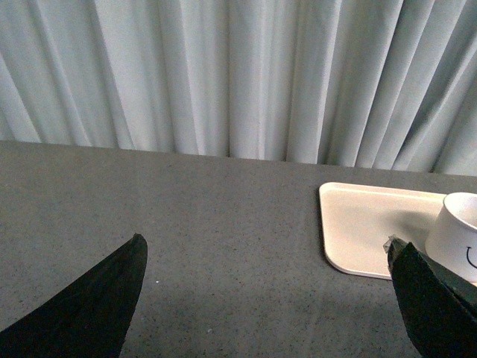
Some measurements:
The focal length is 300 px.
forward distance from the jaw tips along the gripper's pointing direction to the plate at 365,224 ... 306 millimeters
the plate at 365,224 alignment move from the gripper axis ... right: 199 millimeters / down: 230 millimeters
